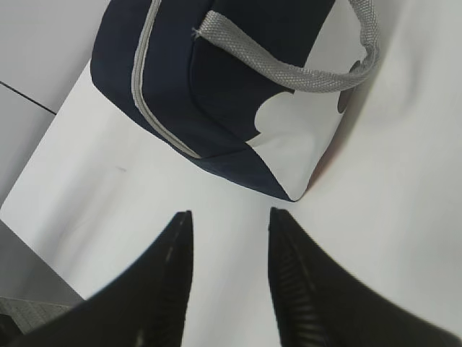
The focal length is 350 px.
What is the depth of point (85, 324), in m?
0.061
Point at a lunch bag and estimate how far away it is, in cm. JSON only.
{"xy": [217, 80], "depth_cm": 24.2}
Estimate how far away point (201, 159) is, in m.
0.343
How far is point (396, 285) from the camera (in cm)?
29.1
